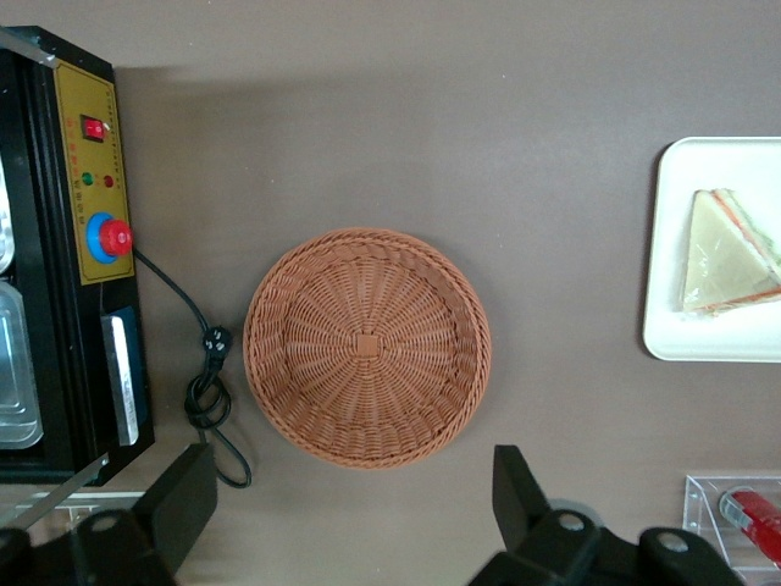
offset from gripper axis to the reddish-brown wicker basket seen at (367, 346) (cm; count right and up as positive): (-1.8, -7.7)
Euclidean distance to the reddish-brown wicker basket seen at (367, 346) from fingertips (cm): 43.1
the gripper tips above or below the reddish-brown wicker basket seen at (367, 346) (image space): below
